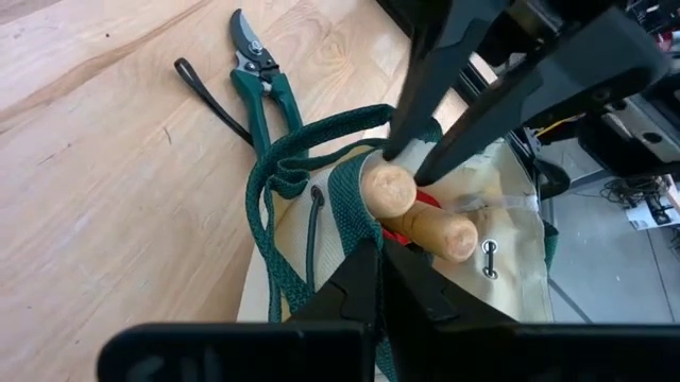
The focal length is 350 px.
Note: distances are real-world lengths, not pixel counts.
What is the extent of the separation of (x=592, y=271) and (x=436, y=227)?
348.4cm

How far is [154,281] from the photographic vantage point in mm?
201

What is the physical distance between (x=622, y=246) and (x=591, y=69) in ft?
14.716

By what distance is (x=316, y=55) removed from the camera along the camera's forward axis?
36.8cm

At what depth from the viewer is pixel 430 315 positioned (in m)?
0.061

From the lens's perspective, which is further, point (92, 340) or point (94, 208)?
point (94, 208)

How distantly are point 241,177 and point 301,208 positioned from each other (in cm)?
14.0

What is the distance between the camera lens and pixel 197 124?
25.3 centimetres

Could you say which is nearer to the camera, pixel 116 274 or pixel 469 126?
pixel 469 126

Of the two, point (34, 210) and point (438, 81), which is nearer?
point (438, 81)

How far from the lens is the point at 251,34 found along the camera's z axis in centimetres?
30.9

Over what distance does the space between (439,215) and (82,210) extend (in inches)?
7.60

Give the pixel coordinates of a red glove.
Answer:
(425, 197)

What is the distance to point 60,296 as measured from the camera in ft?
0.567

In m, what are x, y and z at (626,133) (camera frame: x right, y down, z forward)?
(0.123, -0.026, 0.147)

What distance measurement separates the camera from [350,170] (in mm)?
118

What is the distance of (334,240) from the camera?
117 millimetres

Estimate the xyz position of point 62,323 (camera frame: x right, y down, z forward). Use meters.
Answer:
(-0.140, 0.065, 0.170)
